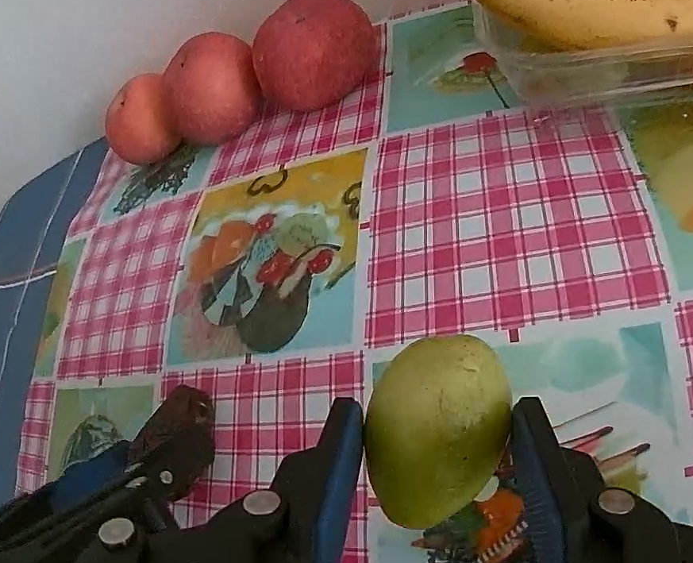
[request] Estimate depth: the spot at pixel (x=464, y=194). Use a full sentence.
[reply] The z-distance from the camera to the spot at pixel (x=464, y=194) is 8 inches.
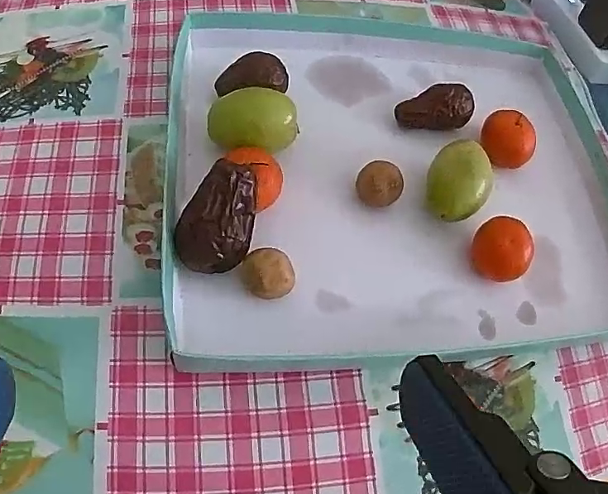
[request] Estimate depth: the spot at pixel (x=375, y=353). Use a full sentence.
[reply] The z-distance from the camera to the spot at pixel (x=375, y=353) is 9 inches.
